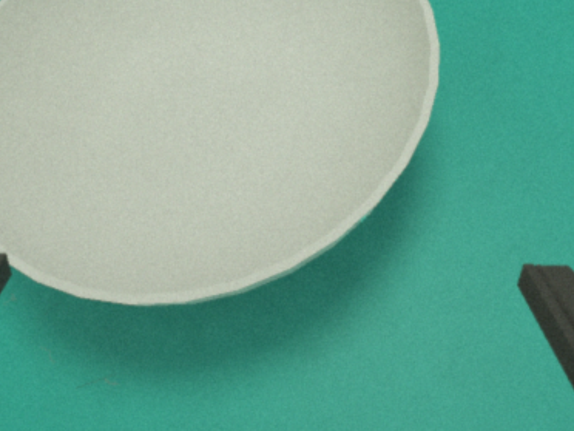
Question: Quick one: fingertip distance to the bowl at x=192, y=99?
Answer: 17.8 centimetres

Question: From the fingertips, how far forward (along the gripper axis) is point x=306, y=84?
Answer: 16.7 centimetres

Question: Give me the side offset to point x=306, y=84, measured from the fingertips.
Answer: right by 1.8 centimetres

